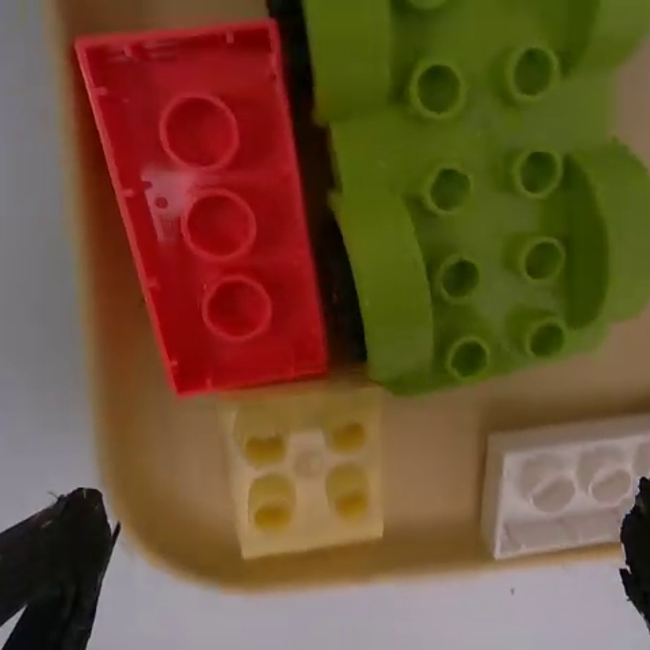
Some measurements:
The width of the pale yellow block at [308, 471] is 3.2 centimetres.
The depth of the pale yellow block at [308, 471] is 11.1 centimetres.
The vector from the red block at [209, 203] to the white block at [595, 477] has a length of 11.6 centimetres.
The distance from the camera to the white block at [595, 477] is 13.8 centimetres.
